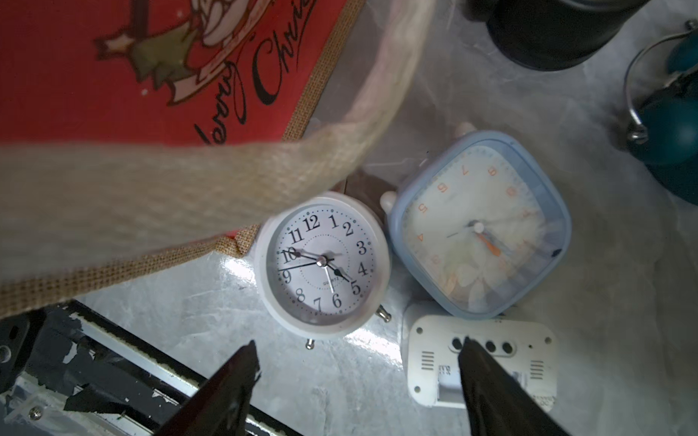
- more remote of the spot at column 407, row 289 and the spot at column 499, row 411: spot at column 407, row 289
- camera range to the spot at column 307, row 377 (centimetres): 19.7
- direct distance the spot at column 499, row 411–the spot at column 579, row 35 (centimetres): 19.6
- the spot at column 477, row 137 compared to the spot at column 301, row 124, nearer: spot at column 477, row 137
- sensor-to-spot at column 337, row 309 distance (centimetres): 15.8
